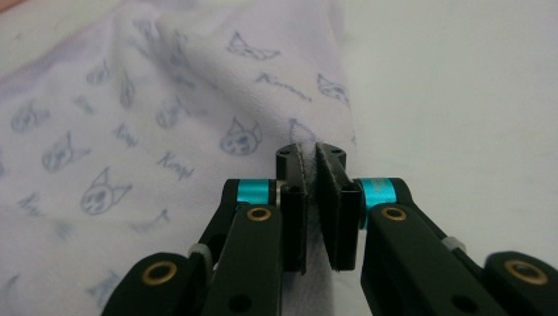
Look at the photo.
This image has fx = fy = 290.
proximity winner the surface at [190, 166] vs the surface at [267, 202] ... The surface at [267, 202].
proximity winner the surface at [388, 242] vs the surface at [531, 70] ... The surface at [388, 242].
proximity winner the surface at [67, 170] vs the surface at [450, 273] ... The surface at [450, 273].
depth to the surface at [120, 186] ... 14 centimeters.
d(the surface at [120, 186], the surface at [190, 166]) ... 4 centimeters.
